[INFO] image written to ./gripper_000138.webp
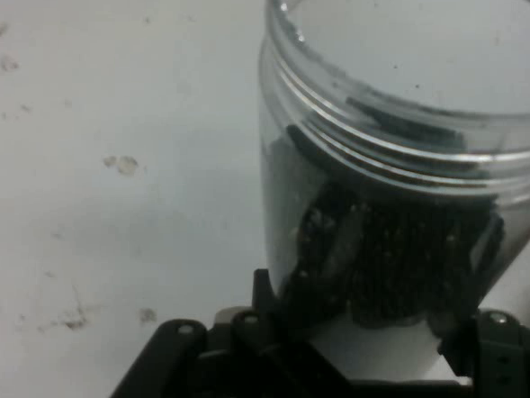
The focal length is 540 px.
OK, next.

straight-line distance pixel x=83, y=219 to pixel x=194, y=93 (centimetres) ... 11.2
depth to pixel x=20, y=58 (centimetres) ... 38.5
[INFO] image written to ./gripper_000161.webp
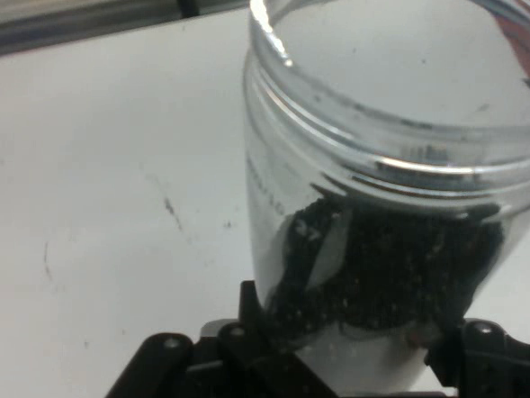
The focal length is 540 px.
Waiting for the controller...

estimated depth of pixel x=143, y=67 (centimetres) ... 63.0
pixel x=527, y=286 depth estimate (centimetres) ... 42.0
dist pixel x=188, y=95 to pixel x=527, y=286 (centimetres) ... 37.6
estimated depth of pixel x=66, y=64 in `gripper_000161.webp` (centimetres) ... 65.4
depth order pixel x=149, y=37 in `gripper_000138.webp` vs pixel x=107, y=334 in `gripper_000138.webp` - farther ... pixel x=149, y=37 in `gripper_000138.webp`
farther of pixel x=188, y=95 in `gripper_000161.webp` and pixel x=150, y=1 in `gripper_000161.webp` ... pixel x=150, y=1 in `gripper_000161.webp`
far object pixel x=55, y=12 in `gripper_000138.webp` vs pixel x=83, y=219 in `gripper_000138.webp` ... pixel x=55, y=12 in `gripper_000138.webp`
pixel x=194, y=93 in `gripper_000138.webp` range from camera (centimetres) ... 36.2
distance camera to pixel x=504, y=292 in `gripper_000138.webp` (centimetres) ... 27.1
